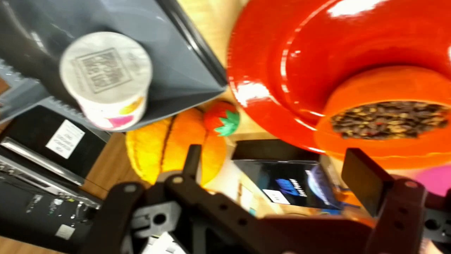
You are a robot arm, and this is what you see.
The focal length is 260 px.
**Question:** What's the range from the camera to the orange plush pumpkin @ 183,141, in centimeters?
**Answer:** 31.4

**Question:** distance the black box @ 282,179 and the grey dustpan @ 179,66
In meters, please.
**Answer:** 0.233

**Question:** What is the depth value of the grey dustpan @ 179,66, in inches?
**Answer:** 11.4

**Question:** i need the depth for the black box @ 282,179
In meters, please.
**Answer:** 0.401

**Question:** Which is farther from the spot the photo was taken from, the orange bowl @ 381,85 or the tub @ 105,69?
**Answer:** tub

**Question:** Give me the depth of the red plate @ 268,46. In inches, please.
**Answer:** 8.8

